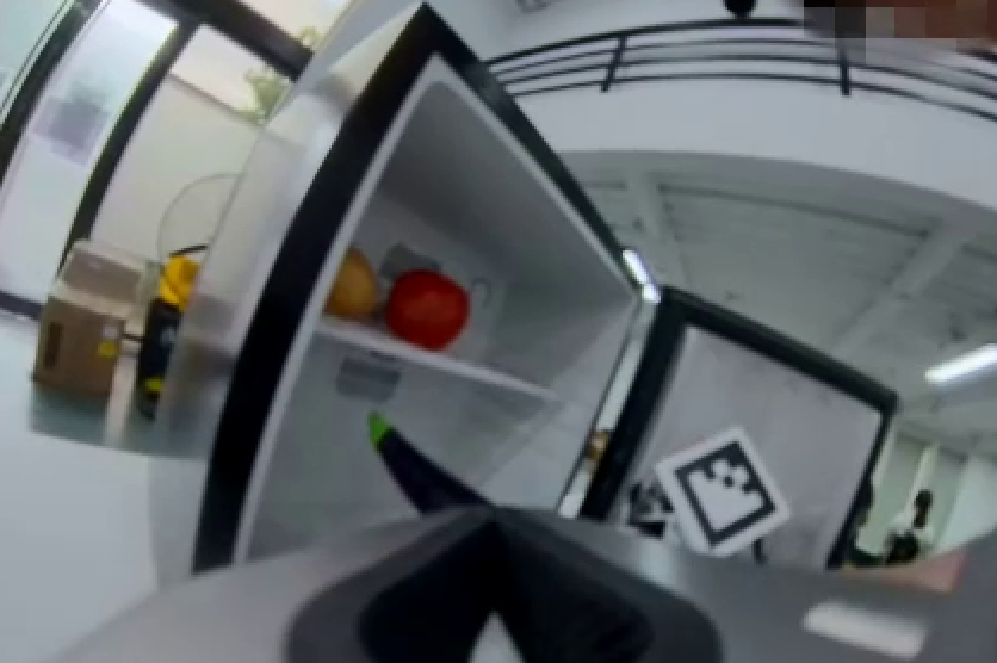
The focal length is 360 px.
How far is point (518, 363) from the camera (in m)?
0.509
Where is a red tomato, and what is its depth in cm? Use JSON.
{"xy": [428, 308], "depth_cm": 31.0}
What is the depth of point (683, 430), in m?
0.386
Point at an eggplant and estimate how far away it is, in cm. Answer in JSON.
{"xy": [432, 490], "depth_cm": 24.1}
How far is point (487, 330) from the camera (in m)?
0.546
